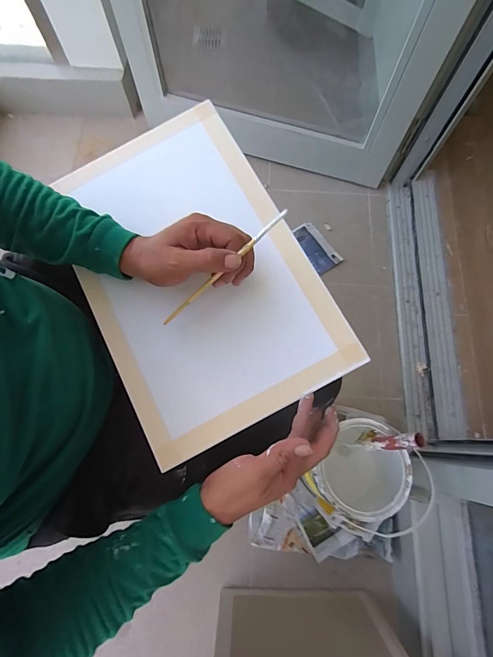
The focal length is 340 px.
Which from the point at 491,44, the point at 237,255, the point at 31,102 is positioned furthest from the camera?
the point at 31,102

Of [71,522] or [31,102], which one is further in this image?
[31,102]

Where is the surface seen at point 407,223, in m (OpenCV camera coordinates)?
(0.460, -0.301, 0.978)

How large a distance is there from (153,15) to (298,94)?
519mm

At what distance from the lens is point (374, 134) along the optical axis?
884 millimetres

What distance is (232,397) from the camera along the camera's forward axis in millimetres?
384

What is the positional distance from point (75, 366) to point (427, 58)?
895 mm

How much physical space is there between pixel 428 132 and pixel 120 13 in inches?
32.19

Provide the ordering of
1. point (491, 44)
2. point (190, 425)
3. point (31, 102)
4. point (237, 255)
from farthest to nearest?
point (31, 102) → point (491, 44) → point (190, 425) → point (237, 255)

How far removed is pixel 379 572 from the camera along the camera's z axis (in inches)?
28.64

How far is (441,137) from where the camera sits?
2.813 ft

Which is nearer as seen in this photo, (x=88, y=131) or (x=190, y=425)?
(x=190, y=425)

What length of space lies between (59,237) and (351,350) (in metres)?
0.341

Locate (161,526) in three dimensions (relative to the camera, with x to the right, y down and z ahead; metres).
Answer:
(-0.082, 0.193, 0.334)

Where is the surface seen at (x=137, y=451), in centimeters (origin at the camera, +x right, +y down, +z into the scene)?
(-12.9, 14.6, 40.5)

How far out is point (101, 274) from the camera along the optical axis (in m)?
0.415

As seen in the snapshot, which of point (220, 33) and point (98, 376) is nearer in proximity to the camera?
point (98, 376)

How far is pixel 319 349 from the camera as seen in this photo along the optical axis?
15.27 inches

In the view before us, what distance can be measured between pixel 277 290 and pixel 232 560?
24.83 inches

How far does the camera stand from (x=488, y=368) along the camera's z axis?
0.831 m

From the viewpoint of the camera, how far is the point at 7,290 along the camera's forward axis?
0.333 metres

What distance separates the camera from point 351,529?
72.5 centimetres

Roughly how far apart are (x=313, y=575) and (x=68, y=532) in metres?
0.557
